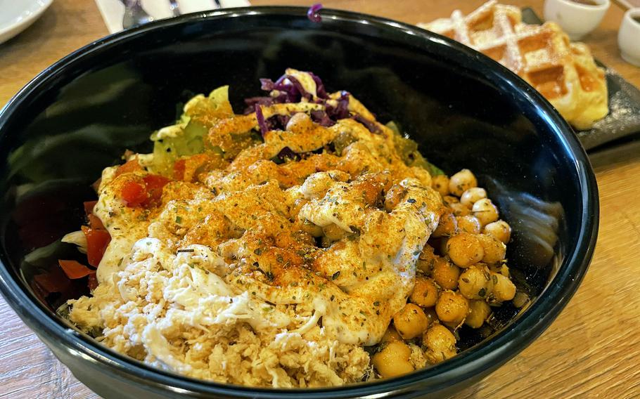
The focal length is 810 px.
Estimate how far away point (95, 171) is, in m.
0.271
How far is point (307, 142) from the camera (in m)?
0.275
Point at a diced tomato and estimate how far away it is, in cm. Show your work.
Location: (143, 191)
Opposite edges: (122, 199), (170, 180)
Size in the image = √((170 - 122)² + (199 - 180)²) = 52 px
True size ≈ 1.6 cm
Distance = focal length × true size / size in the image = 810 × 1.6 / 52 = 24.9 cm
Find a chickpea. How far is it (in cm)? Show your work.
Location: (393, 360)
Opposite edges: (374, 367), (411, 352)
Size in the image = √((411 - 374)² + (367 - 352)²) = 40 px
True size ≈ 1.1 cm
Distance = focal length × true size / size in the image = 810 × 1.1 / 40 = 22.3 cm
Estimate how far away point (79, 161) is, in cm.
26.4
